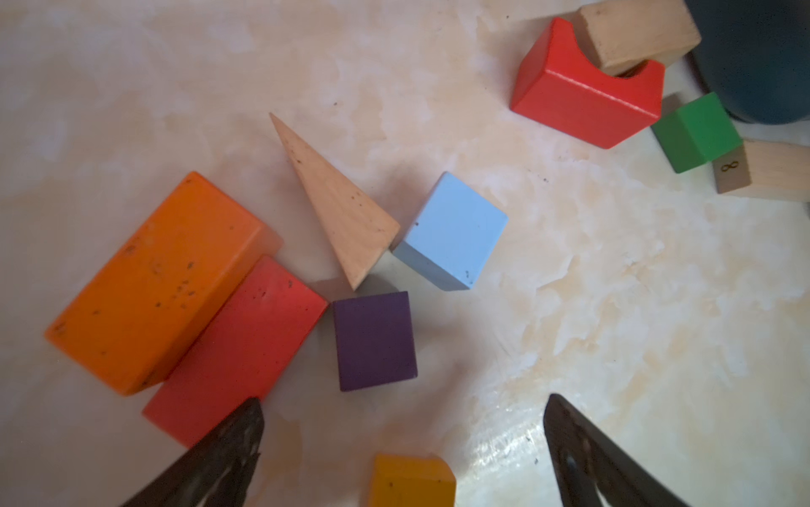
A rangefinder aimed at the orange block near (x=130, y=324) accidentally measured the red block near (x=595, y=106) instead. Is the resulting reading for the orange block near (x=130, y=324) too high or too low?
Too high.
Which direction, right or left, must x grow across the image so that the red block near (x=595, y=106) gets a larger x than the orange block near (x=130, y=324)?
Right.
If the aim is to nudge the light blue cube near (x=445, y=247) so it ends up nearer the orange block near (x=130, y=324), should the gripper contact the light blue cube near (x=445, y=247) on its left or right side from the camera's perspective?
Right.
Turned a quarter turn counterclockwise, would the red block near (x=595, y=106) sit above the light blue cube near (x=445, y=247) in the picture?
Yes.
